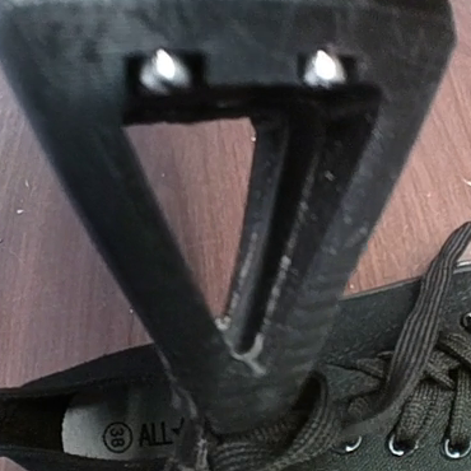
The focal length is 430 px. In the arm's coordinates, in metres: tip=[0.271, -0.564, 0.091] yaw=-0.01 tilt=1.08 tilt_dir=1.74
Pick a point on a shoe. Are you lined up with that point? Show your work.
Shoe: pixel (461, 379)
Spot straight below the gripper: (280, 442)
Gap right in the image ≈ 0.063 m
Gap up in the image ≈ 0.007 m
Image right, in the arm's axes = (cos(yaw), sin(yaw)) = (cos(-0.01), sin(-0.01)) = (1.000, -0.010)
Image up, in the arm's axes = (-sin(yaw), cos(yaw)) = (0.010, 1.000)
Move = gap right × image right + gap up × image up = 0.063 × (1.000, -0.010) + 0.007 × (0.010, 1.000) = (0.063, 0.006) m
Target = tip + move = (0.271, -0.564) + (0.063, 0.006) = (0.334, -0.558) m
Length of the move = √(0.063² + 0.006²) = 0.063 m
Lined up (within 0.02 m)? 0.063 ≥ 0.02, so no
